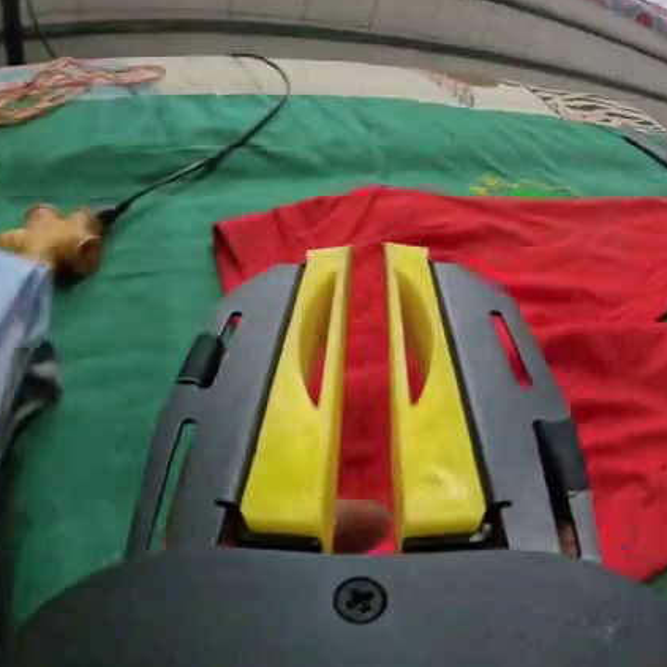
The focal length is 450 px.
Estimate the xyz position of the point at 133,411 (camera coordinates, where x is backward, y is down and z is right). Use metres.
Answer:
(-0.306, 0.059, -0.143)

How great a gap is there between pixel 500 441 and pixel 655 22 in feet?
7.875

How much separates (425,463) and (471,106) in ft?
2.875

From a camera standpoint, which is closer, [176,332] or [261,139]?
[176,332]

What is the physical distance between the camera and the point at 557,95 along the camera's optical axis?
0.954 m

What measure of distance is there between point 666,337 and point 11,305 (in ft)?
1.833

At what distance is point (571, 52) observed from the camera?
4.730 ft

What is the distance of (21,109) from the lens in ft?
1.521

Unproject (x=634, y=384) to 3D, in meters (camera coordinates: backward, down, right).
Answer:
(-0.374, 0.060, 0.290)

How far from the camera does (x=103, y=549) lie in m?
0.246

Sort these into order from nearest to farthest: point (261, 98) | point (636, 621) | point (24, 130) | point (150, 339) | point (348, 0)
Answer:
point (636, 621) → point (150, 339) → point (24, 130) → point (261, 98) → point (348, 0)

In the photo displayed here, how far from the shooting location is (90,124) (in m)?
0.483

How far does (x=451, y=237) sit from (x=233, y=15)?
109.5 centimetres

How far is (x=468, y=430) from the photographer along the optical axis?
7.8 centimetres

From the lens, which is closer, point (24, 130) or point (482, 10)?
point (24, 130)

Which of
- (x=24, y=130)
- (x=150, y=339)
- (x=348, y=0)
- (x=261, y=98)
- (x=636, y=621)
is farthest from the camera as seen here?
(x=348, y=0)

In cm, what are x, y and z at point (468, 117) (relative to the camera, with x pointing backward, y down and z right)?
(-68.3, -36.8, 23.2)

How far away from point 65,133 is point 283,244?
33.6 centimetres

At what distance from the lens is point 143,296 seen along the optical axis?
0.366 meters

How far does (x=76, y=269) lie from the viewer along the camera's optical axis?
1.172 feet

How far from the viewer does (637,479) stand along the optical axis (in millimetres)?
308

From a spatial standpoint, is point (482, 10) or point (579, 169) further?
point (482, 10)

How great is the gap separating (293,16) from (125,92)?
812 millimetres
